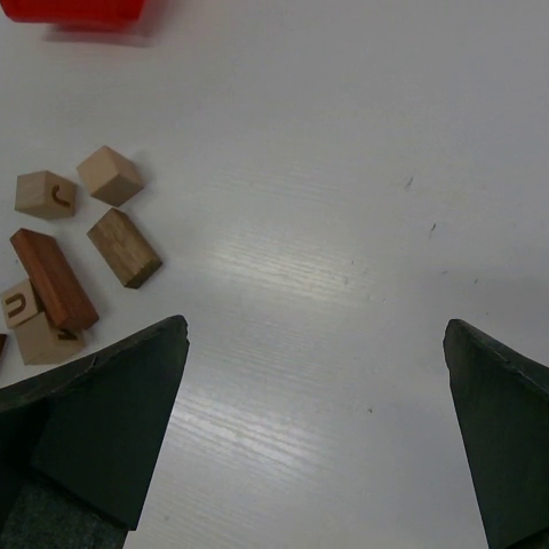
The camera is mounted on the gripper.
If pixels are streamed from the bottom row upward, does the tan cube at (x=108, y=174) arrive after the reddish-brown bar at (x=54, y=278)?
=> Yes.
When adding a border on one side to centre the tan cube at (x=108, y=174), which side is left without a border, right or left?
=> Right.
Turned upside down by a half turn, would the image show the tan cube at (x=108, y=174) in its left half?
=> No.
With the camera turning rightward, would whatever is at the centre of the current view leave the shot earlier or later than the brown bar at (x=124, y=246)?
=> Later.
